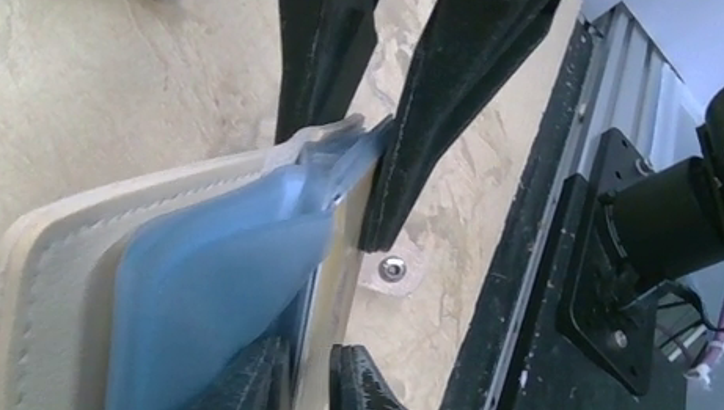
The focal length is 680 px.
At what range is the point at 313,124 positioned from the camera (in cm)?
15.8

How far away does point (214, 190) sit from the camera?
0.372 feet

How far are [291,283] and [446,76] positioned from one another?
0.053 meters

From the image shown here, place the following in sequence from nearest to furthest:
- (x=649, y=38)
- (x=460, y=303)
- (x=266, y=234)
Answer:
1. (x=266, y=234)
2. (x=460, y=303)
3. (x=649, y=38)

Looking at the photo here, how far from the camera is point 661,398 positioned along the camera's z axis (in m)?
0.387

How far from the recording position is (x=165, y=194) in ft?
0.341

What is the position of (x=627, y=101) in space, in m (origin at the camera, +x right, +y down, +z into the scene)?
(0.214, -0.083, 0.559)

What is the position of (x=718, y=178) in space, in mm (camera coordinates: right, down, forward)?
(192, -14, 370)

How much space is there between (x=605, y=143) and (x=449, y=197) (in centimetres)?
18.6

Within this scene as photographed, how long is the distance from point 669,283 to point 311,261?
36.3cm

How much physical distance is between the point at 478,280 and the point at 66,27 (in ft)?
0.705

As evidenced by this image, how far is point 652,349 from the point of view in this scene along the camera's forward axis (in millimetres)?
398

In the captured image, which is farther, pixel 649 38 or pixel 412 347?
pixel 649 38

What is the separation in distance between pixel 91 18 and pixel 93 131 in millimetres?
50

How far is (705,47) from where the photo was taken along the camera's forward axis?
2.088ft

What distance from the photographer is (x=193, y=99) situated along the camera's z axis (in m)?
0.268

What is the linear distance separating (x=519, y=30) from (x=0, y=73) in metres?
0.171

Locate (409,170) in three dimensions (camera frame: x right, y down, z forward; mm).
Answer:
(11, -8, 158)

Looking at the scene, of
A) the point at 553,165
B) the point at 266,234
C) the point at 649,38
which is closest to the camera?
the point at 266,234

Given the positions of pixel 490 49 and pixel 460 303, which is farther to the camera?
pixel 460 303

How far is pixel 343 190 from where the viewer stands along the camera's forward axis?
0.457ft

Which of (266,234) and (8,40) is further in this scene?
(8,40)

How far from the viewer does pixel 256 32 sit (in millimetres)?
309
